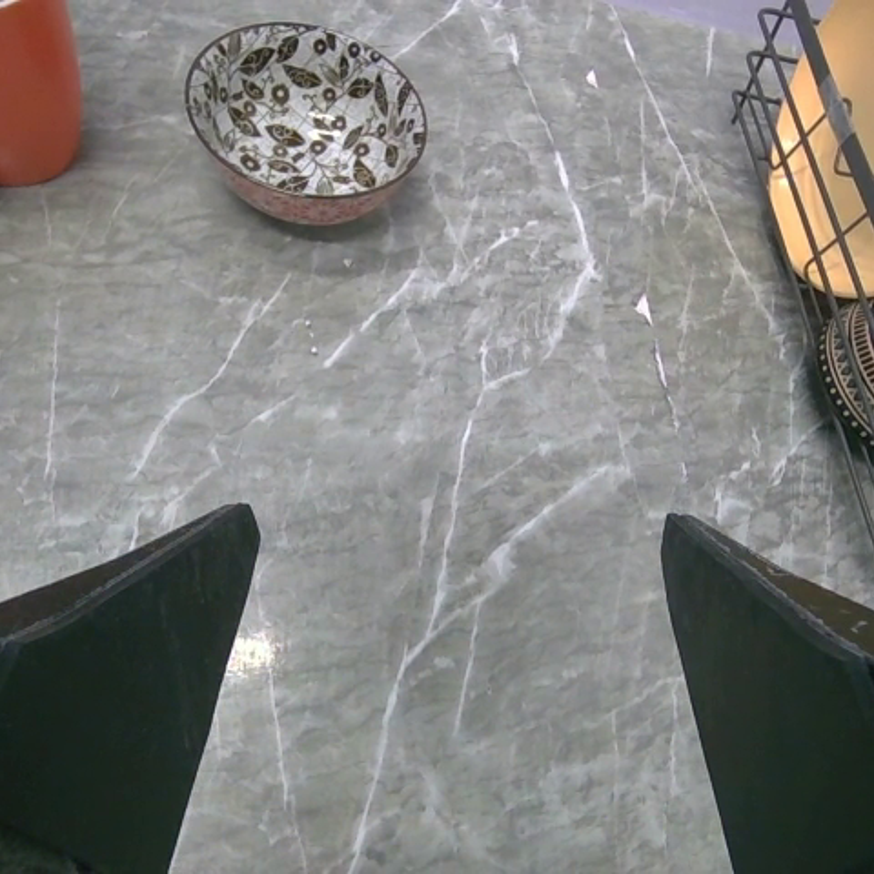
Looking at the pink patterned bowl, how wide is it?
0.12 meters
